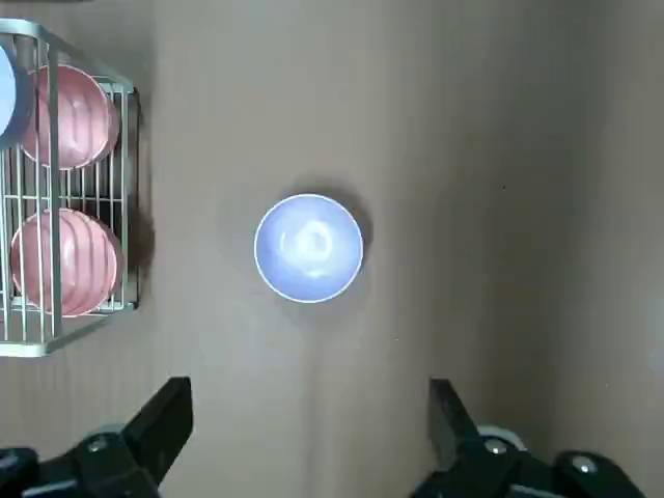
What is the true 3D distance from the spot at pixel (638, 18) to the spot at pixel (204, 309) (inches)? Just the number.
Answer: 27.2
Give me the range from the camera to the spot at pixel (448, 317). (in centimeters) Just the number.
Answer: 55.8
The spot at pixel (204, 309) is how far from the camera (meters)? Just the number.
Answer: 0.567
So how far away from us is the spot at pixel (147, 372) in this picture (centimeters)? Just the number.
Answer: 57.8
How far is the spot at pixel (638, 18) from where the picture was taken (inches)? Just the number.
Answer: 20.3
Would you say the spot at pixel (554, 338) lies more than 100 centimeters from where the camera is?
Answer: No.
